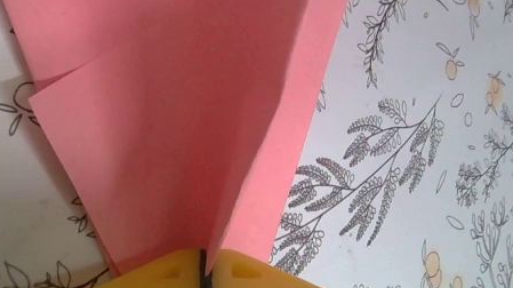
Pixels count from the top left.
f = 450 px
Q1. Can you tell how far the pink-red paper at (x=170, y=62) is from the camera?
A1. 9.6 cm.

Q2. Q: in the end effector's frame, how should the end effector translate to align with the pink-red paper at (x=170, y=62)?
A2. Left: 0.8 cm, up: 3.9 cm.

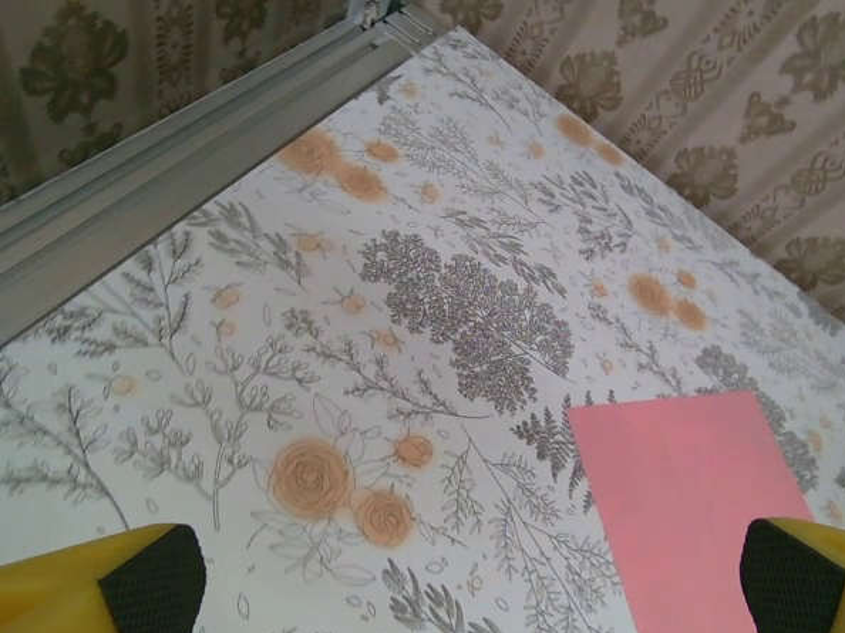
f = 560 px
Q3. Can you tell how far the rail at (x=171, y=157) is from the camera?
A3. 34.5 cm.

Q4. Q: in the end effector's frame, how should the end effector translate to align with the rail at (x=171, y=157)?
A4. Left: 18.4 cm, up: 2.6 cm.

